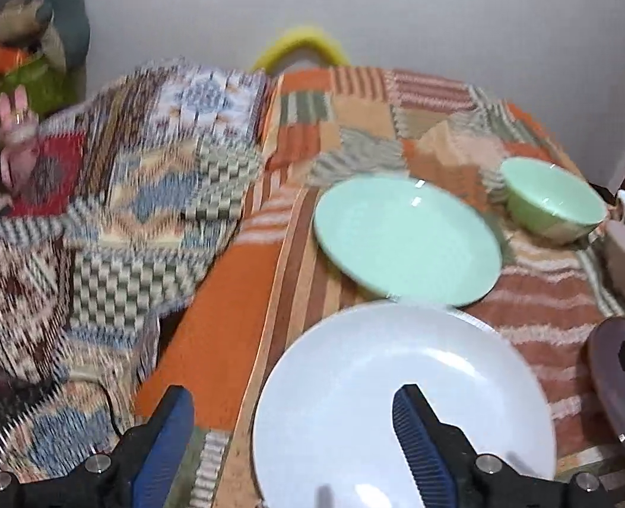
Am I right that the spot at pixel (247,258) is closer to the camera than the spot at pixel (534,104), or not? Yes.
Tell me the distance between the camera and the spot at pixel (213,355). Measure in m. 0.249 metres.
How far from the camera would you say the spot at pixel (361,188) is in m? 0.382 metres.
